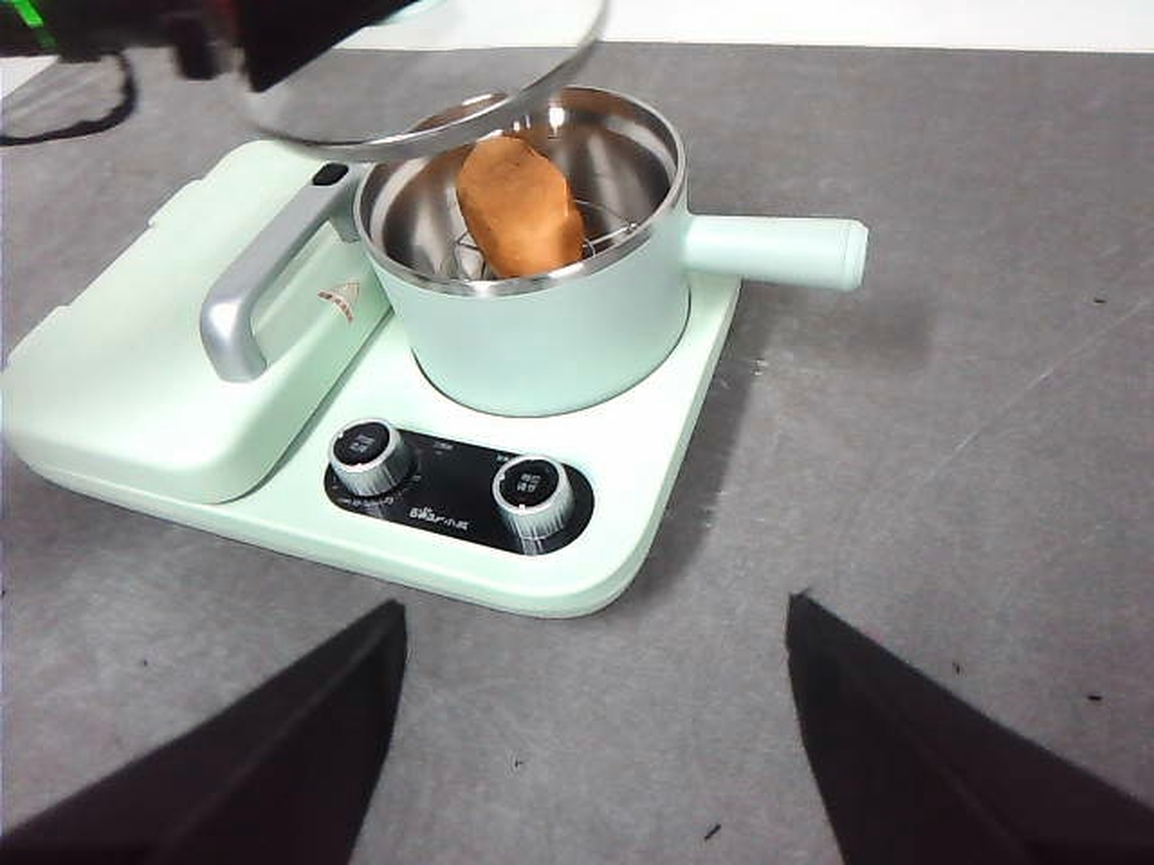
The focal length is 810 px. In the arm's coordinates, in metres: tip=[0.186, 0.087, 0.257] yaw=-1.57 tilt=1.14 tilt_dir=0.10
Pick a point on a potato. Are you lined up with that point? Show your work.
Potato: at (518, 202)
Spot straight below the gripper: below the picture
Gap right in the picture ≈ -0.055 m
Gap up in the picture ≈ 0.275 m
Picture right, in the arm's axes = (cos(yaw), sin(yaw)) = (cos(-1.57), sin(-1.57)) = (0.001, -1.000)
Picture up, in the arm's axes = (-sin(yaw), cos(yaw)) = (1.000, 0.001)
Move = gap right × picture right + gap up × picture up = -0.055 × (0.001, -1.000) + 0.275 × (1.000, 0.001) = (0.275, 0.055) m
Goal = tip + move = (0.186, 0.087) + (0.275, 0.055) = (0.461, 0.142) m
Length of the move = √(0.275² + 0.055²) = 0.280 m
Lined up (within 0.02 m)? 0.280 ≥ 0.02, so no
